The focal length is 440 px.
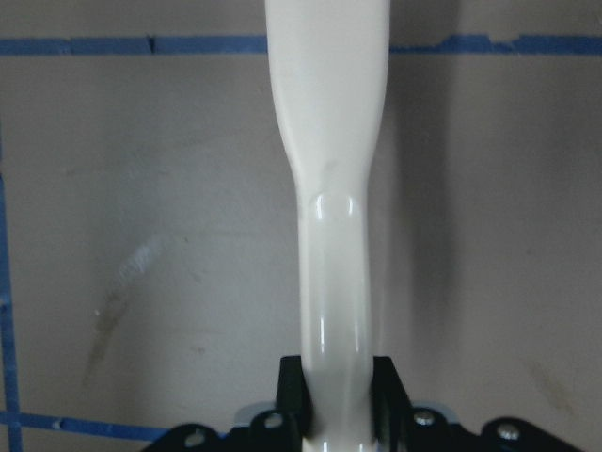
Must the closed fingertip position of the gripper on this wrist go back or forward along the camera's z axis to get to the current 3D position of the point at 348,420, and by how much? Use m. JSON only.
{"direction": "back", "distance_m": 0.023}

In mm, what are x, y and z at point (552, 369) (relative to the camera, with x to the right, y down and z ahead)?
(147, 85, 257)

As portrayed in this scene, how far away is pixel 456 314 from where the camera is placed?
0.260 meters

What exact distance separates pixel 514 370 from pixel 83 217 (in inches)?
11.12

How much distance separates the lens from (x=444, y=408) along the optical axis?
0.255 m

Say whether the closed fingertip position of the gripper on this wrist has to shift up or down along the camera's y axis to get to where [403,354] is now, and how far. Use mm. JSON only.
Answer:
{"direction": "down", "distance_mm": 20}

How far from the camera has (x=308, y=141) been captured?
0.139 m

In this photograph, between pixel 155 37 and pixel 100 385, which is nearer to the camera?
pixel 155 37

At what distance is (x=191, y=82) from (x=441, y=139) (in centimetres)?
15.2

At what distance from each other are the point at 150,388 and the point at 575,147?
0.976 ft

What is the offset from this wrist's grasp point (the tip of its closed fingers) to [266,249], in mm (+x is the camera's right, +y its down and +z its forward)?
(-34, -43, 109)

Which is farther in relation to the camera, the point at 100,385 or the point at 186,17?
the point at 100,385

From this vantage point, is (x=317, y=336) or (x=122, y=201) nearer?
(x=317, y=336)

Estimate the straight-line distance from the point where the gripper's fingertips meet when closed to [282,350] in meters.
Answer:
0.119

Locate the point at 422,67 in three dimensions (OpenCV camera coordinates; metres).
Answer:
(0.068, -0.090, 0.248)

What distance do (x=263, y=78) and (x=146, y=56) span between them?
74 millimetres

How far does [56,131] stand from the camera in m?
0.277

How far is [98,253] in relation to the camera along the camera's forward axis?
282mm

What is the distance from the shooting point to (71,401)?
0.970ft

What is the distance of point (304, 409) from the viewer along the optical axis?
135 mm

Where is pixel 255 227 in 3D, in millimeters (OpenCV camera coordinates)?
(-29, 1, 269)

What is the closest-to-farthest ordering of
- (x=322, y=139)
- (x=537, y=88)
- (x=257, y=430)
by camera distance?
(x=257, y=430), (x=322, y=139), (x=537, y=88)

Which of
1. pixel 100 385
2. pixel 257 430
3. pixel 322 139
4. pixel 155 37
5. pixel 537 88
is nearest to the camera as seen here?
pixel 257 430

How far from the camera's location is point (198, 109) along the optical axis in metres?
0.265

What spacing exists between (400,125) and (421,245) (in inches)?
2.79

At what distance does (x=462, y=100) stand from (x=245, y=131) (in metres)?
0.127

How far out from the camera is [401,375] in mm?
267
